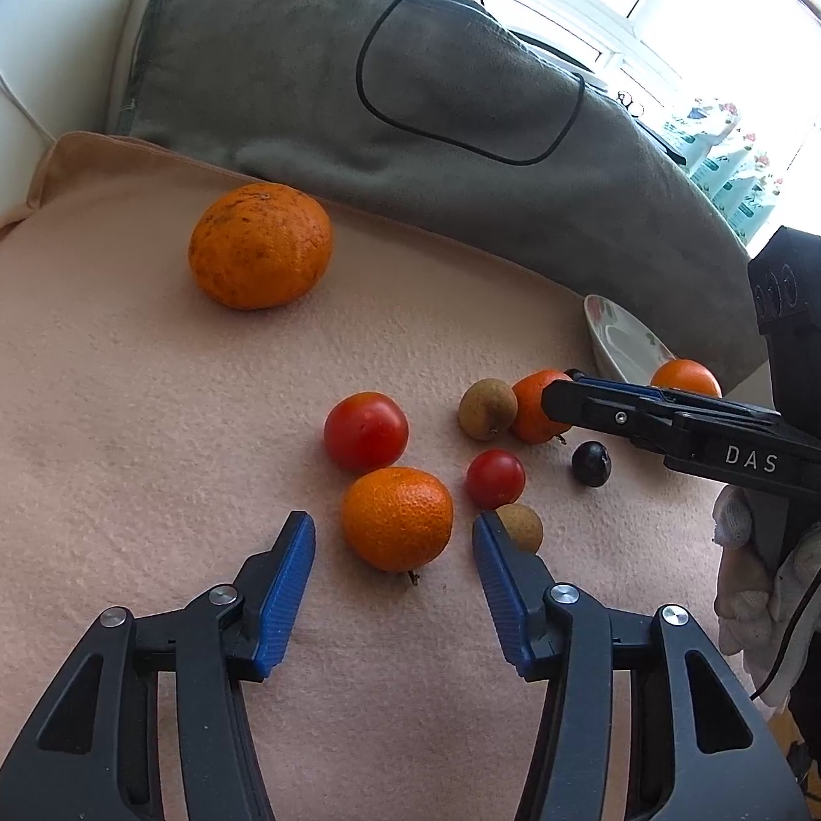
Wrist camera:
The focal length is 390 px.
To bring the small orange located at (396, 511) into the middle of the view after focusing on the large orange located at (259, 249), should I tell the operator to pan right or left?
right
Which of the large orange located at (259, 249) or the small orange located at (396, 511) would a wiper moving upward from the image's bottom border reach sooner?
the small orange
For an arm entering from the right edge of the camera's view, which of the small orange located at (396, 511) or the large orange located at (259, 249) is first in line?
the small orange
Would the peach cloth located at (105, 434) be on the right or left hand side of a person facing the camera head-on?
right
